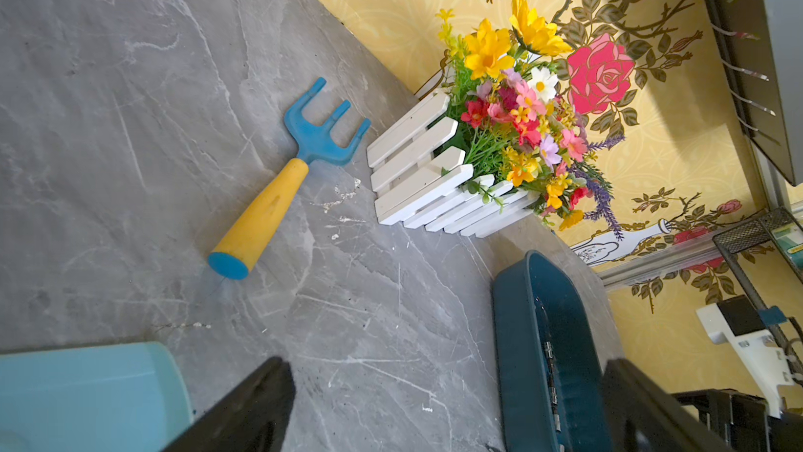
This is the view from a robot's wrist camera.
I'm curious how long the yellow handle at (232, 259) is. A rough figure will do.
Approximately 100 mm

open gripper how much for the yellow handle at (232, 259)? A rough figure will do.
Approximately 23 mm

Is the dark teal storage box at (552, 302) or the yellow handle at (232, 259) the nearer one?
The yellow handle

